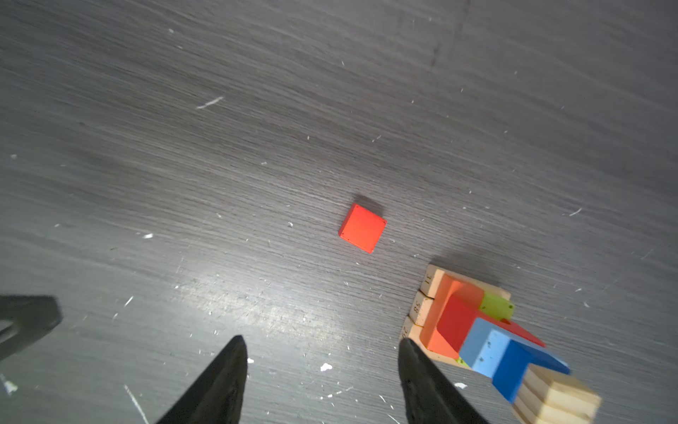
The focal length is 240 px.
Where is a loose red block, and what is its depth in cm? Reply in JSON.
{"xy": [362, 228], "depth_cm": 19.3}
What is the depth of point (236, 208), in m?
0.203
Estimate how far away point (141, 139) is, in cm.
19.4
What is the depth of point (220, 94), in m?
0.192
